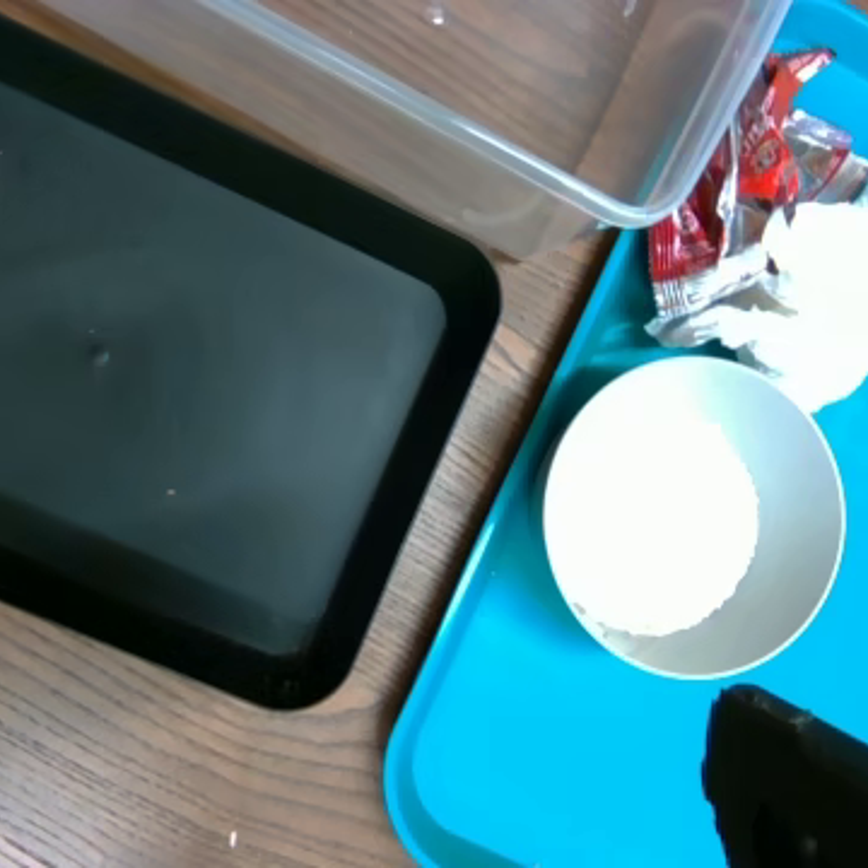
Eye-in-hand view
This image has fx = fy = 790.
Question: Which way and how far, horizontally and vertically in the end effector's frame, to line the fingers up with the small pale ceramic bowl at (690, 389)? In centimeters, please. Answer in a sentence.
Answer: Move 14.3 cm right and 5.0 cm down.

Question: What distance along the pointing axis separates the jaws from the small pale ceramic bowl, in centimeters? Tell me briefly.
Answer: Something like 22.3 cm.

